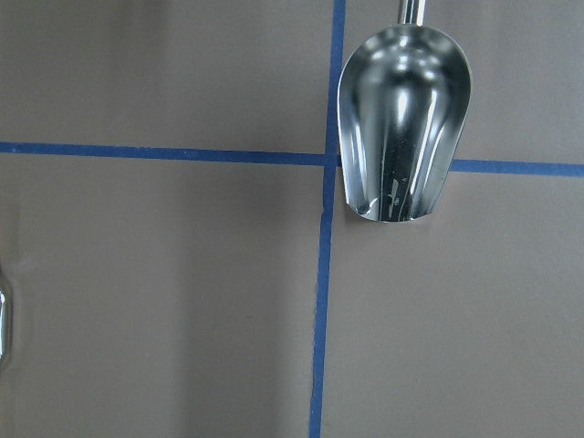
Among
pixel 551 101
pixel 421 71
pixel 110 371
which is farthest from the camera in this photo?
pixel 110 371

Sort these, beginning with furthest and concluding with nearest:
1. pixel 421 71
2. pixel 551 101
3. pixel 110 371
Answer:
pixel 110 371
pixel 551 101
pixel 421 71

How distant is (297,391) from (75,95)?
32.8 centimetres

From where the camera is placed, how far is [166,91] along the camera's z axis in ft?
1.219

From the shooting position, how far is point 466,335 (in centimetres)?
35.0

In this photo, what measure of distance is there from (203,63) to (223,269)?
7.13 inches

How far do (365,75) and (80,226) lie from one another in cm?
27.9

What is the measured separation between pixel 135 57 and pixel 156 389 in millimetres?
295

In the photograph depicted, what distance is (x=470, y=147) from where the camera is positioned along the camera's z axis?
348 mm

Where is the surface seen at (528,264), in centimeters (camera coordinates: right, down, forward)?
(19.3, 3.8, 34.4)

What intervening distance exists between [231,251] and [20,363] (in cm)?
22.5

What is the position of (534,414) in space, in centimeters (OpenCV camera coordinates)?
(19.8, 16.2, 34.6)

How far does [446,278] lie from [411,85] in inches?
6.25

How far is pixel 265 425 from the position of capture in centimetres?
36.7

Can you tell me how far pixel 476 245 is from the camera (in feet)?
1.142

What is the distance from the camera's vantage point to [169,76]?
371mm

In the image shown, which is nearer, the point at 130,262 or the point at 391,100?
the point at 391,100

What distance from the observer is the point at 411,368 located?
0.354 metres

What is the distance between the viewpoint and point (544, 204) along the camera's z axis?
0.343 meters

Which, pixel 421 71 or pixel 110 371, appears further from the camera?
pixel 110 371

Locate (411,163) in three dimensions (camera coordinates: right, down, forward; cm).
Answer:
(9.1, -4.1, 32.5)

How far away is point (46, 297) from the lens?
0.385 meters

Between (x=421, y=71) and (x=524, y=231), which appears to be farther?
(x=524, y=231)
